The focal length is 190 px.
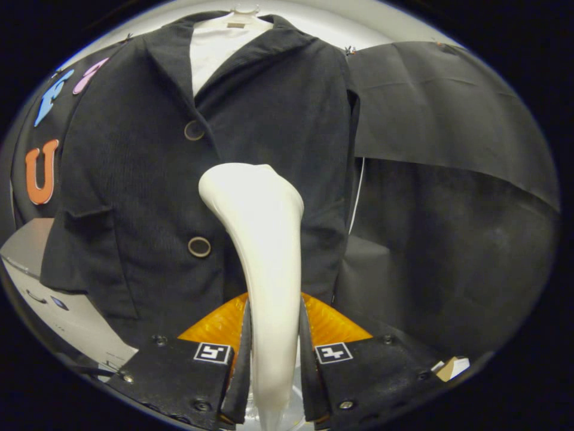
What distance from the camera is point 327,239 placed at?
0.731ft

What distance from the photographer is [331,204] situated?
215 mm

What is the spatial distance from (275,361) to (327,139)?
239 millimetres

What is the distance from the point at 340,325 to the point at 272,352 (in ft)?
0.155

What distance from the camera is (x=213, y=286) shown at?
0.577 ft

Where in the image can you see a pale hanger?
(244, 9)

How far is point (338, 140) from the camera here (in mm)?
203

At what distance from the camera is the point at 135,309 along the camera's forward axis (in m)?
0.139

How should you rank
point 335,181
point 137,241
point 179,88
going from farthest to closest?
1. point 335,181
2. point 137,241
3. point 179,88

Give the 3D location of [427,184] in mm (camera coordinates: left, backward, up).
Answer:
(-495, -534, 125)

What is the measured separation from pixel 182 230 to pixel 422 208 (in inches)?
27.92

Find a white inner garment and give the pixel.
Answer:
[216, 48]

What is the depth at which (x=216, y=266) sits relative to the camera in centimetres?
17.5

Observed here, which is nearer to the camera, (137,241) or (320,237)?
(137,241)

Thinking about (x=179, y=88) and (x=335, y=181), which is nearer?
(x=179, y=88)

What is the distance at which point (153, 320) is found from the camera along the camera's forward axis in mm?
149

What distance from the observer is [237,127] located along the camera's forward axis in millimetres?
164

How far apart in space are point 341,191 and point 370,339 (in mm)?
184

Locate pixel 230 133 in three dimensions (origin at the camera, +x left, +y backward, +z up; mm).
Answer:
(53, -162, 90)
